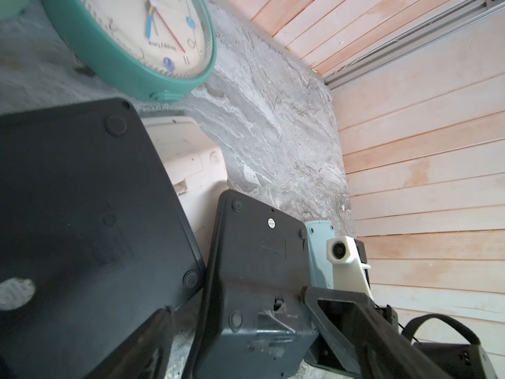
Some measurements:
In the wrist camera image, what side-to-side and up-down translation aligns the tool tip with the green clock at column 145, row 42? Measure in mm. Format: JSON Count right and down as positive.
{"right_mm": -85, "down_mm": -110}
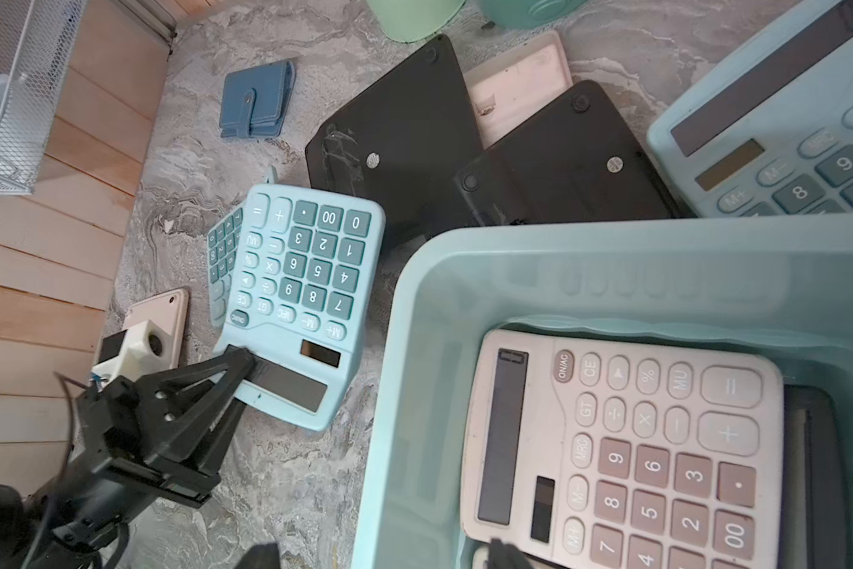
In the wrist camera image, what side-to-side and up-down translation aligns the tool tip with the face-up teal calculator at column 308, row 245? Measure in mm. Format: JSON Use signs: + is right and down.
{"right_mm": -58, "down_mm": -6}
